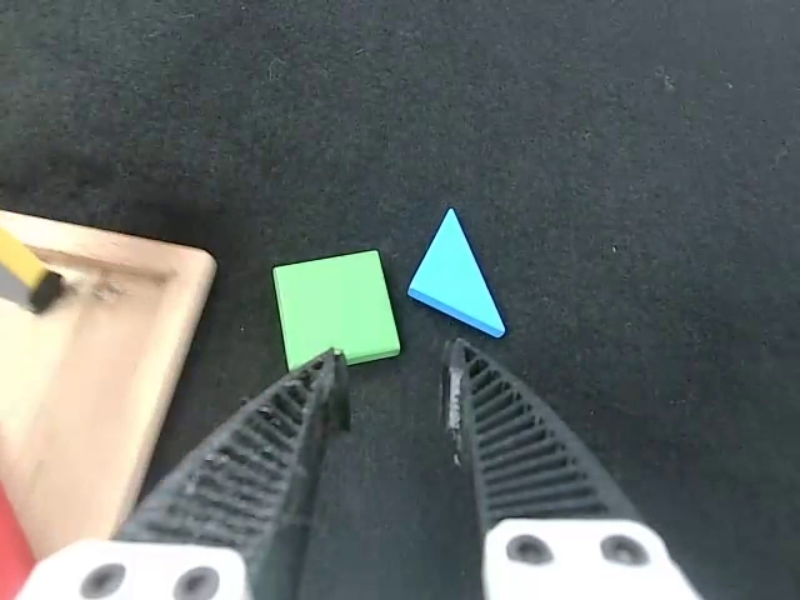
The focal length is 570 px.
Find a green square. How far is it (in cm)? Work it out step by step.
Position in the image: (334, 305)
Endpoints: (282, 320), (389, 302)
Size in pixels = √((389 − 282)² + (320 − 302)²) = 109 px
Real size ≈ 3.5 cm
Depth = focal length × real size ÷ size in pixels = 570 × 3.5 ÷ 109 = 18.3 cm
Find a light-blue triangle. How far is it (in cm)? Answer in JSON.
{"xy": [448, 281], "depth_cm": 18.8}
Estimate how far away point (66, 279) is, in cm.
18.8
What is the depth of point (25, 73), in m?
0.22
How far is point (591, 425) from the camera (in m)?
0.18
